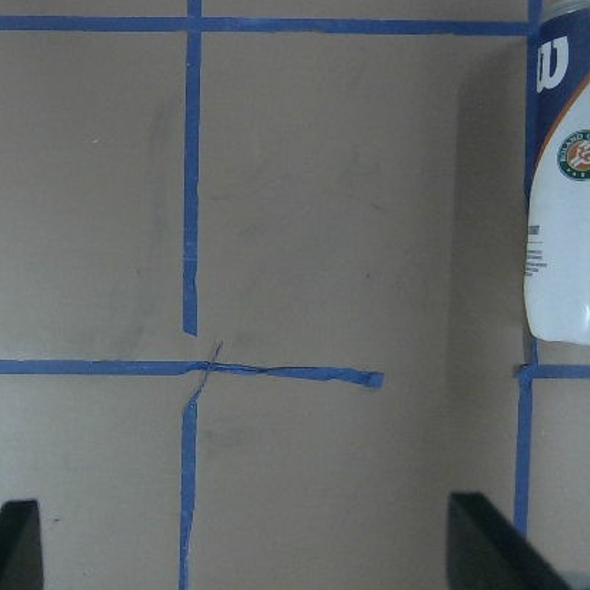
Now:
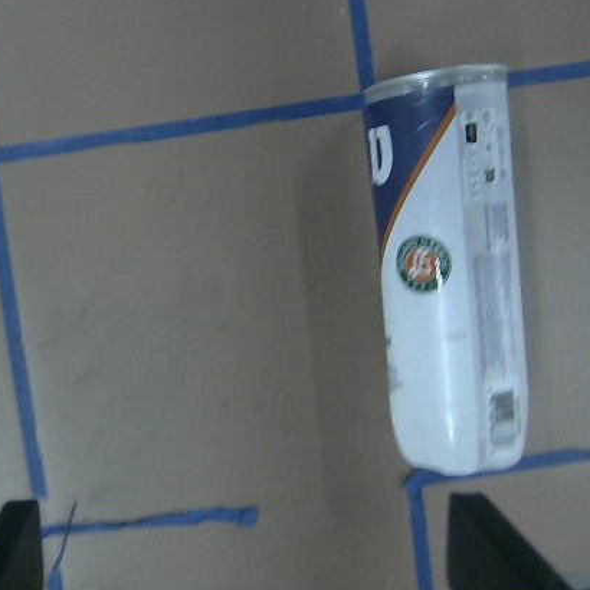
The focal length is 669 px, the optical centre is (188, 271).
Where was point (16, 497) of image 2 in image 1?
[168, 330]
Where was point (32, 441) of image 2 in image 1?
[191, 282]
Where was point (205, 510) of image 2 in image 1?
[336, 369]
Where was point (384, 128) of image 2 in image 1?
[562, 39]
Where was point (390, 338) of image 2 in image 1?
[538, 226]
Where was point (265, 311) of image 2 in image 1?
[417, 198]
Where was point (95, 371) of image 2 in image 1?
[258, 228]
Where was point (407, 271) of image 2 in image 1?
[569, 161]
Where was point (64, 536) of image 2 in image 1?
[205, 372]
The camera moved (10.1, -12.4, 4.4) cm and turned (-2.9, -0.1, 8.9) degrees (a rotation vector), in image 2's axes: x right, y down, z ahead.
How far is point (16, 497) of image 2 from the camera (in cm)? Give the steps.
Same point in image 1: (168, 330)
Lens distortion: small
Without the rotation = (168, 330) rotated by (2.9, 0.1, -8.9) degrees = (176, 298)
Shift in y = 298 - 497 = -199 px
Pixels from centre = 298 - 271 = 27 px
Depth = (focal length * move down - pixels from centre * move ahead) / shift = (669 * (-12.4) - 27 * 4.4) / (-199) = (-8295.6 - 118.8) / (-199) = -8414.4 / (-199) = 42.3 cm
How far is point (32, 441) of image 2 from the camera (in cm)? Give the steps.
Same point in image 1: (191, 282)
Lens distortion: small
Without the rotation = (191, 282) rotated by (2.9, 0.1, -8.9) degrees = (191, 248)
Shift in y = 248 - 441 = -193 px
Pixels from centre = 248 - 271 = -23 px
Depth = (focal length * move down - pixels from centre * move ahead) / shift = (669 * (-12.4) - (-23) * 4.4) / (-193) = (-8295.6 - (-101.2)) / (-193) = -8194.4 / (-193) = 42.5 cm
